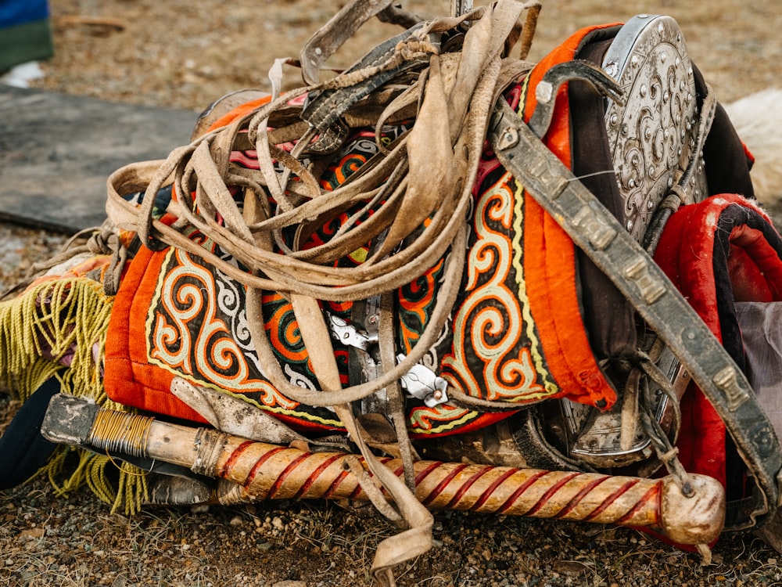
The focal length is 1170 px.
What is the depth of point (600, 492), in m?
0.916
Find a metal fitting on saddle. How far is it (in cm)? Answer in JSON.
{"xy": [424, 384], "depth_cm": 93.8}
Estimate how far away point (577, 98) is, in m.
0.910
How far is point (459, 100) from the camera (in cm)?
91.8
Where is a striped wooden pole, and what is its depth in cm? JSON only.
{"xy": [431, 475], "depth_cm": 96.3}
